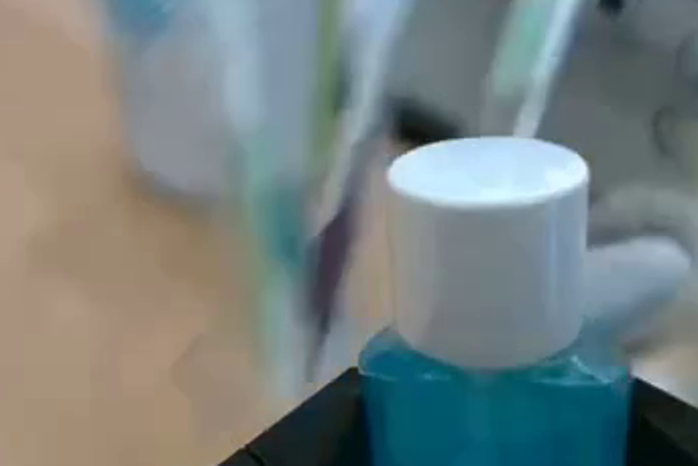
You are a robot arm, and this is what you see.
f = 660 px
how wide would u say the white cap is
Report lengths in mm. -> Around 23 mm
